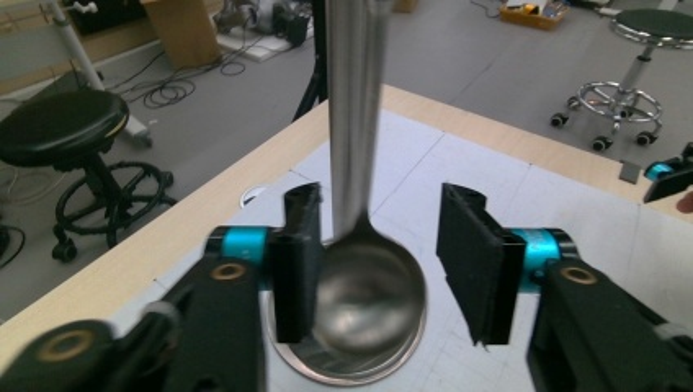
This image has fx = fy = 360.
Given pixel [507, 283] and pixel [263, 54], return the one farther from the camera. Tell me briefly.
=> The more distant is pixel [263, 54].
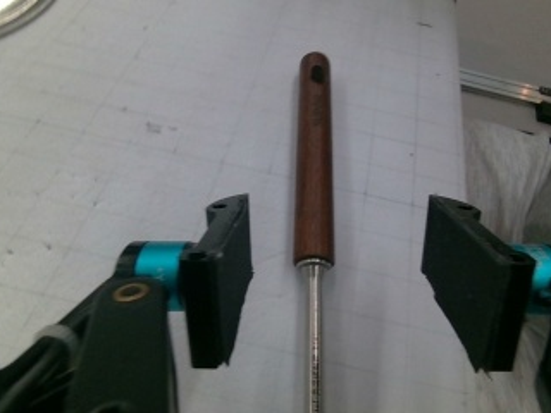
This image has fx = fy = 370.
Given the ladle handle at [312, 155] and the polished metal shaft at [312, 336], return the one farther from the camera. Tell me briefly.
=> The more distant is the ladle handle.
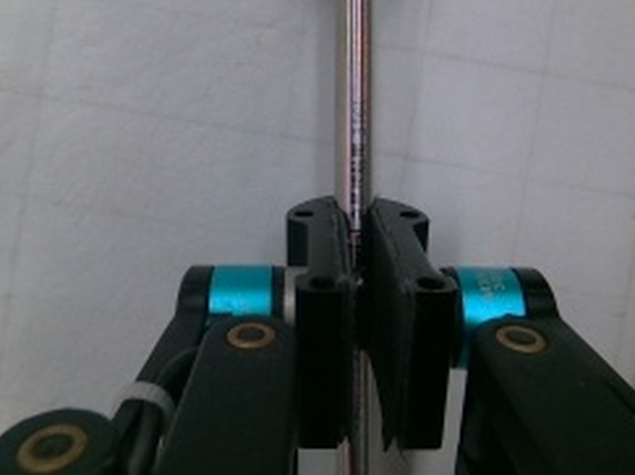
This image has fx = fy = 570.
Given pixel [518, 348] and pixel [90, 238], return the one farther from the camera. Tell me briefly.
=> The more distant is pixel [90, 238].
